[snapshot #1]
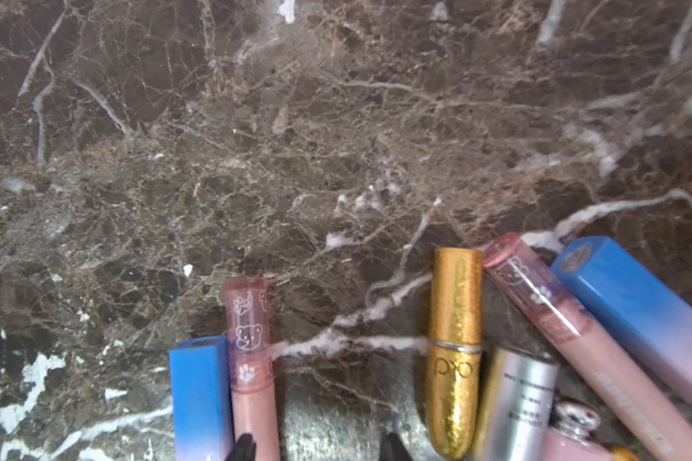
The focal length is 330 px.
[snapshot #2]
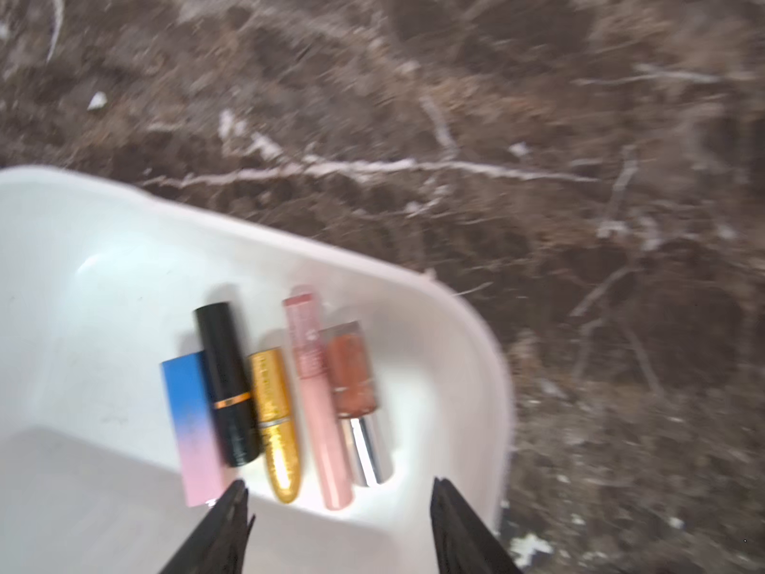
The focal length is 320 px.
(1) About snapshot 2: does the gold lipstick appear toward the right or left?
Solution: Left
